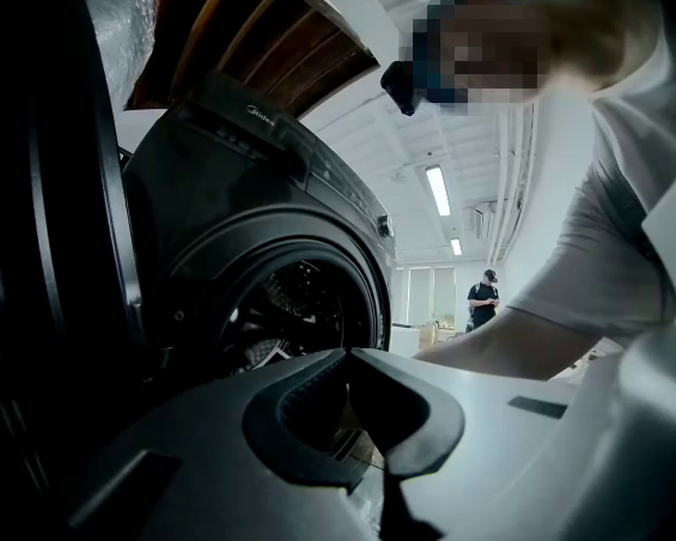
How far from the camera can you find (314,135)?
10.98 inches

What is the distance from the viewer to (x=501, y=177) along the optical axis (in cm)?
162.5

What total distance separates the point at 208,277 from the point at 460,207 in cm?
400.9

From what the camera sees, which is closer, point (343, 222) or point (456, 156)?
point (343, 222)

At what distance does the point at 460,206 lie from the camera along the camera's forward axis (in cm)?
298.2

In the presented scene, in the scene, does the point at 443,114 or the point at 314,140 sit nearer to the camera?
the point at 314,140

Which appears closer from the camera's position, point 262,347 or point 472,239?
point 262,347

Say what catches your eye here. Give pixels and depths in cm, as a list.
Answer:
- person [483,301]: 240.4 cm

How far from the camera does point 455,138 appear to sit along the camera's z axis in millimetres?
1678

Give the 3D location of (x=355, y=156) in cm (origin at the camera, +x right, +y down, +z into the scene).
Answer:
(24.9, -165.4, 233.6)

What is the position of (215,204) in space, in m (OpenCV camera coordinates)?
(-0.130, -0.069, 0.165)

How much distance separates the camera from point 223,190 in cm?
17.1

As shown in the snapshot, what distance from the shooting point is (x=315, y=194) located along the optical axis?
0.891ft

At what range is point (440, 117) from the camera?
4.844ft

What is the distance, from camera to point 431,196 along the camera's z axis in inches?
105.18

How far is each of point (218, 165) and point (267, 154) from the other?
0.072 meters

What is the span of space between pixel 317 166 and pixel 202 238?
214 millimetres

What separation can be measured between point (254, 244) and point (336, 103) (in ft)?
6.499
